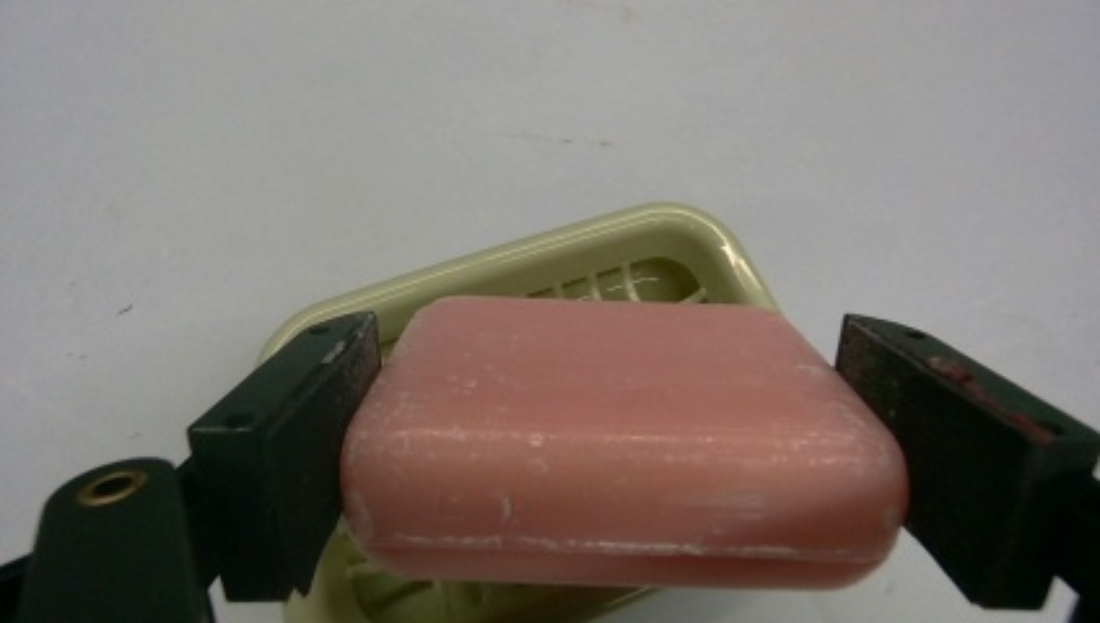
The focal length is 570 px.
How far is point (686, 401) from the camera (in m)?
0.077
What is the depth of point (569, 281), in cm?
14.9
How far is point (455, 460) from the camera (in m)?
0.069
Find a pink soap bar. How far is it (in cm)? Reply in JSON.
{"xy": [608, 445], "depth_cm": 7.0}
